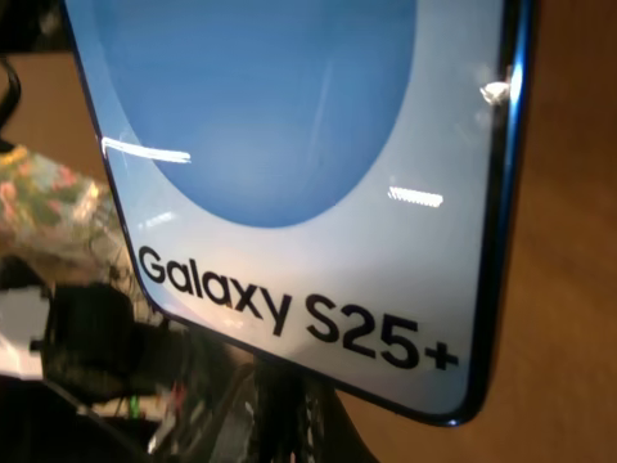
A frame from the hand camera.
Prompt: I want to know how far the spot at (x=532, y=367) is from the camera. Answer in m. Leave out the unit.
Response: 0.260

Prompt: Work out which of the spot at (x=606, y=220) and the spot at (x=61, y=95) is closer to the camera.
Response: spot at (x=606, y=220)

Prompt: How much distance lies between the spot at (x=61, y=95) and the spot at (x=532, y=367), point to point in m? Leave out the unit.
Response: 0.833

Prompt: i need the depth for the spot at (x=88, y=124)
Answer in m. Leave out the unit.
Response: 0.790

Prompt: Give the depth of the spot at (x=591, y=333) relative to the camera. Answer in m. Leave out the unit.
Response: 0.247

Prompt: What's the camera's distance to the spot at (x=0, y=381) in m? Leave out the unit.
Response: 0.735

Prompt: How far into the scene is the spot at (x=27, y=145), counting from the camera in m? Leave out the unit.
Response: 0.758

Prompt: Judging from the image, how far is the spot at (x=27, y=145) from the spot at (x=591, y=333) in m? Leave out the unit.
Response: 0.889

